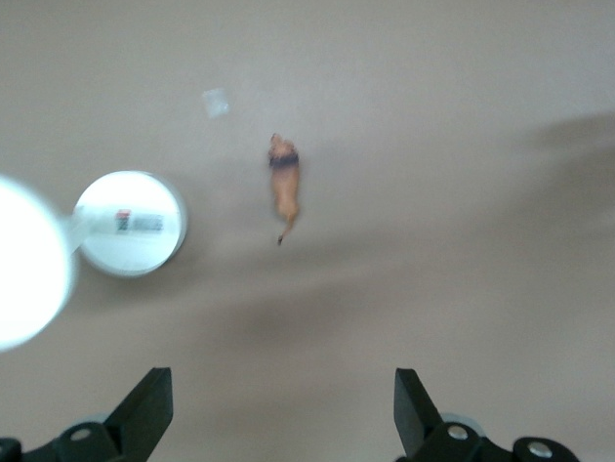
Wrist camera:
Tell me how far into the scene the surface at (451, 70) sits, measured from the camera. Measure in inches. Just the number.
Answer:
18.6
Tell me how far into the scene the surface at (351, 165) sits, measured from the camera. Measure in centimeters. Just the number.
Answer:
48.0
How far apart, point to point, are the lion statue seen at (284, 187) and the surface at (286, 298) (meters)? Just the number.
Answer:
0.153
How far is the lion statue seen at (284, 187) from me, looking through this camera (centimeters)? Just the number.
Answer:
43.3
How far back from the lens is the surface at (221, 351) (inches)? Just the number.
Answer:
19.7
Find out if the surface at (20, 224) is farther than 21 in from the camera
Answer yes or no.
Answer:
no
